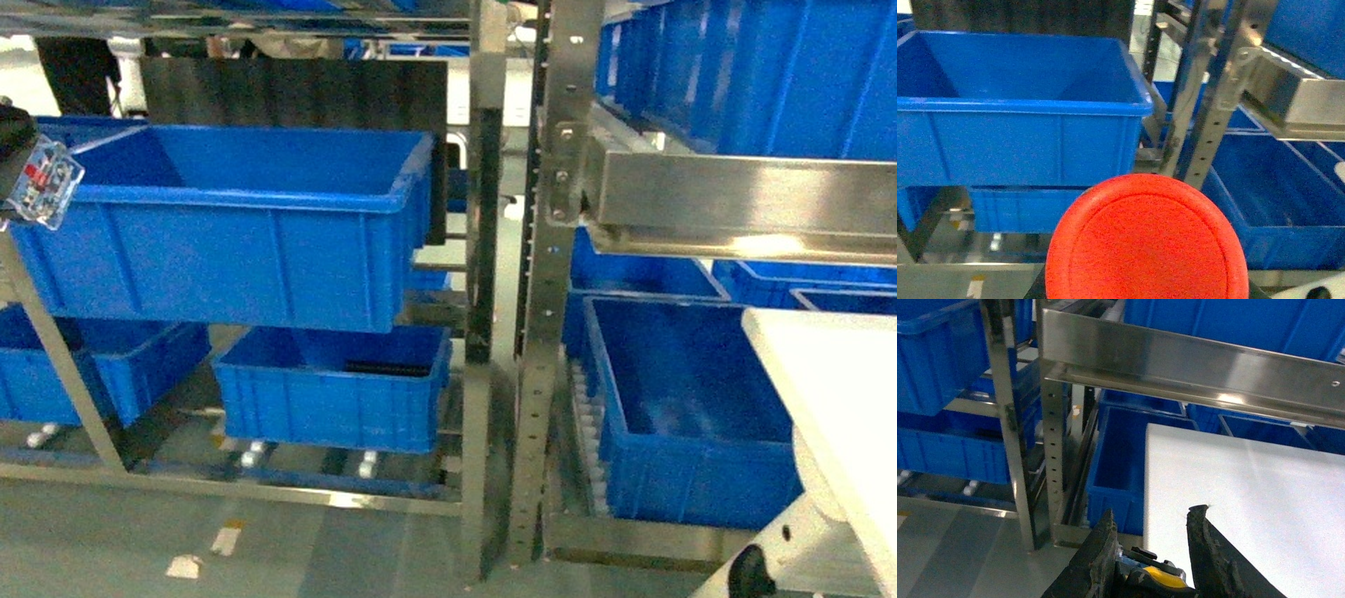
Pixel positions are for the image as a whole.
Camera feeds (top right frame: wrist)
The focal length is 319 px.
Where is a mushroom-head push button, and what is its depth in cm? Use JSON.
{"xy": [1148, 257], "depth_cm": 6.7}
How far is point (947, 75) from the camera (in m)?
0.734
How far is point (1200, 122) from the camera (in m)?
0.639
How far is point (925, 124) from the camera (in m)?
0.431
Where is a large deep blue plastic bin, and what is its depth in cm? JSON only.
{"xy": [993, 121], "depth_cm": 43.6}
